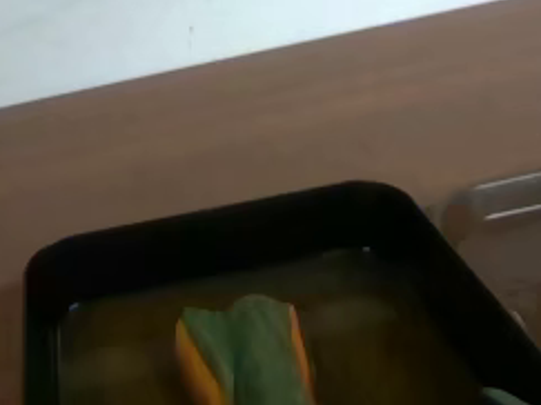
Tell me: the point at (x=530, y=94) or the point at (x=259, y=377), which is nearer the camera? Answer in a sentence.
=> Between the point at (x=259, y=377) and the point at (x=530, y=94), the nearer to the camera turns out to be the point at (x=259, y=377).
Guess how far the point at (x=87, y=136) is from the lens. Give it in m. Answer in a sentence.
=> From where the picture was taken, the point at (x=87, y=136) is about 0.538 m away.
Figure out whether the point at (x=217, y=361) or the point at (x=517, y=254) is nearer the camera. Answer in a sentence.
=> Comparing how far the point at (x=517, y=254) and the point at (x=217, y=361) are from the camera, the nearer is the point at (x=217, y=361).
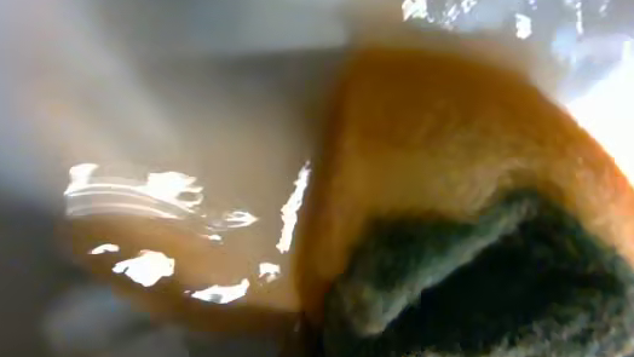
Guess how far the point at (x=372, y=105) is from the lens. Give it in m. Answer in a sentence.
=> From where the picture was taken, the point at (x=372, y=105) is about 0.068 m away.
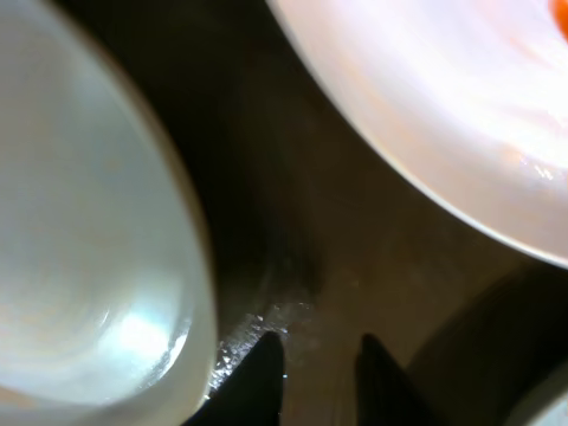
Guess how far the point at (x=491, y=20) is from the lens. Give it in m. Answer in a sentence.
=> From where the picture was taken, the point at (x=491, y=20) is about 0.077 m away.
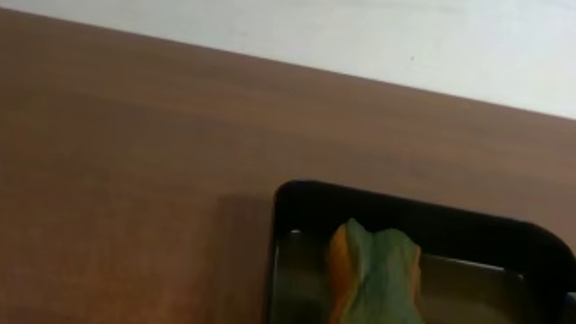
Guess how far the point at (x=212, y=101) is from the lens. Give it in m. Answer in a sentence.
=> From where the picture was taken, the point at (x=212, y=101) is about 0.526 m away.
